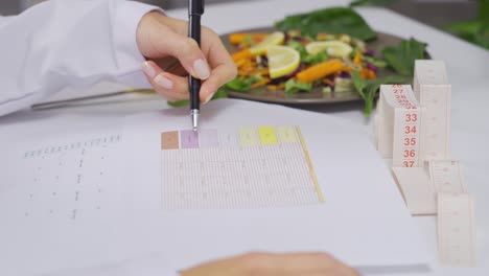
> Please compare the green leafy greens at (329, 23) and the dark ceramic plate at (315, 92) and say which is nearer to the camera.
The dark ceramic plate, it seems.
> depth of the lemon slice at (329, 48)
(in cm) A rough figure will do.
Around 116 centimeters.
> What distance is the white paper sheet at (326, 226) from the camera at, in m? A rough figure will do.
Estimated at 0.82 meters.
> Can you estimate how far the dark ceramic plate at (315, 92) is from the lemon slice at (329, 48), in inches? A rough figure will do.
About 4 inches.
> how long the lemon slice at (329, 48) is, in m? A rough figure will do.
Somewhere around 0.05 meters.
